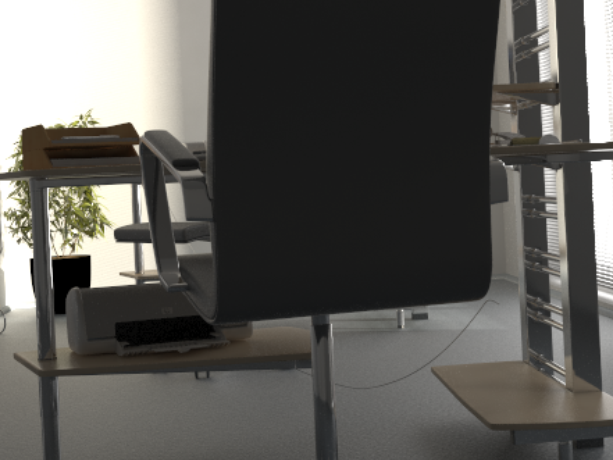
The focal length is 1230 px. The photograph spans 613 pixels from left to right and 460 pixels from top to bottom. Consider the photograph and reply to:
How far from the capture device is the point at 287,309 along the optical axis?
2053mm

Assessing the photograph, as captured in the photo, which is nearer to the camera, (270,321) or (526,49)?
(526,49)

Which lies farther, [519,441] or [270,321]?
[270,321]

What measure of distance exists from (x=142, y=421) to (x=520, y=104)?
1427 millimetres

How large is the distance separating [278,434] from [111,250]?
14.2ft

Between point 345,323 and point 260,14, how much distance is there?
395 centimetres

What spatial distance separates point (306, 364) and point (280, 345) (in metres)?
0.15

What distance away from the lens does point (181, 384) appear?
170 inches

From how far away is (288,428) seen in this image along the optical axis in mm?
3432

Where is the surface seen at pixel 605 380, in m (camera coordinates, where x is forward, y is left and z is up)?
(3.87, -0.95, -0.48)

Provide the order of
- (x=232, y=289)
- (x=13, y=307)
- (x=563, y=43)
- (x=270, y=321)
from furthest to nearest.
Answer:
1. (x=13, y=307)
2. (x=270, y=321)
3. (x=563, y=43)
4. (x=232, y=289)

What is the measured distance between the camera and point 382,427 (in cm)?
337

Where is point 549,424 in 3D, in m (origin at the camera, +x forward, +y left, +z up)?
(2.63, -0.52, -0.42)

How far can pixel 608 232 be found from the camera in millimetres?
5660

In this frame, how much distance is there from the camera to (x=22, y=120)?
747 centimetres

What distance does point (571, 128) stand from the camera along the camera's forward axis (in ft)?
9.60

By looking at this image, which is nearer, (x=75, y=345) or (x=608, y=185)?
(x=75, y=345)

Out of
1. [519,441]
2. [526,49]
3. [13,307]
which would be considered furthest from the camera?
[13,307]

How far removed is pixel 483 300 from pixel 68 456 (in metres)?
3.51

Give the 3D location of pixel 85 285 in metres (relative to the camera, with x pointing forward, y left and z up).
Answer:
(6.99, 1.22, -0.30)

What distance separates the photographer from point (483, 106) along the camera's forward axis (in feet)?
6.86

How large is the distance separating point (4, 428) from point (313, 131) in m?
2.04

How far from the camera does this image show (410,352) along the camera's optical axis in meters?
4.73
